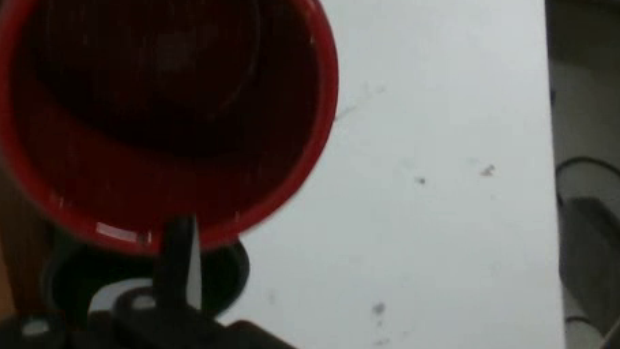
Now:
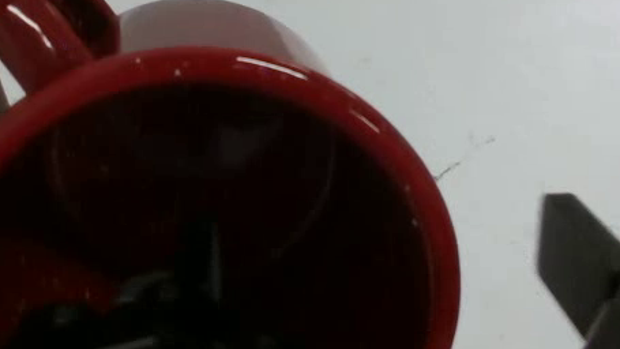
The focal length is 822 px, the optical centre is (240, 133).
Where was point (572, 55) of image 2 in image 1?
[452, 28]
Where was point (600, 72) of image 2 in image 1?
[473, 43]
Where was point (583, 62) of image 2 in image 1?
[460, 34]
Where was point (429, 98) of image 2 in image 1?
hidden
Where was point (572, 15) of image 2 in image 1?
out of view
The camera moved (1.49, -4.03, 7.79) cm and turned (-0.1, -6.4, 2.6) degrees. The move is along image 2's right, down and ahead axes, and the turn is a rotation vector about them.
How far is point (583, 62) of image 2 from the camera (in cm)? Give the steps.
Match in image 1: (460, 34)
Lens distortion: small
Corrected for the turn = (460, 34) rotated by (0.1, 6.4, -2.6) degrees = (557, 16)
Shift in y = 16 - 62 = -46 px
Pixels from centre = 16 - 133 = -117 px
Depth = (focal length × move down - pixels from centre × move ahead) / shift = (822 × (-4.03) - (-117) × 7.79) / (-46) = (-3312.66 - (-911.43)) / (-46) = -2401.23 / (-46) = 52.2 cm
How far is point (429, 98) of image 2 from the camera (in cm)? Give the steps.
Match in image 1: hidden, so can't triangulate
Depth ≈ 50.2 cm
